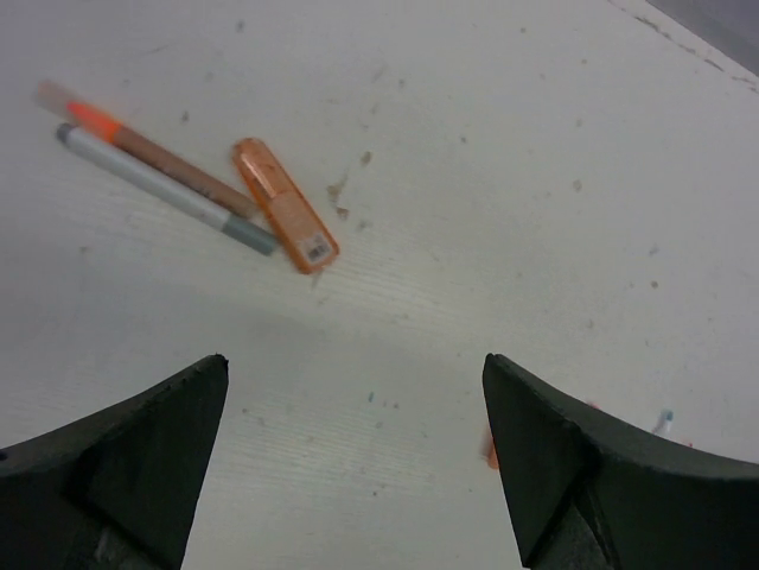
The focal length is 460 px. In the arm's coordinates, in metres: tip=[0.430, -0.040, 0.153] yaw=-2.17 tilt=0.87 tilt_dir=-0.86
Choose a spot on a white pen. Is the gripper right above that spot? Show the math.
White pen: pixel (83, 143)
Going straight down, the gripper lands at: (303, 325)
Offset right in the picture ≈ -0.115 m
Offset up in the picture ≈ 0.097 m
Picture right, in the arm's axes = (cos(yaw), sin(yaw)) = (cos(-2.17), sin(-2.17)) = (-0.564, -0.826)
Picture up, in the arm's axes = (-sin(yaw), cos(yaw)) = (0.826, -0.564)
Move = offset right × picture right + offset up × picture up = -0.115 × (-0.564, -0.826) + 0.097 × (0.826, -0.564) = (0.145, 0.040) m
New position = tip + move = (0.430, -0.040) + (0.145, 0.040) = (0.575, 0.000) m
Length of the move = √(0.145² + 0.040²) = 0.150 m
Lined up (within 0.02 m)? 0.150 ≥ 0.02, so no
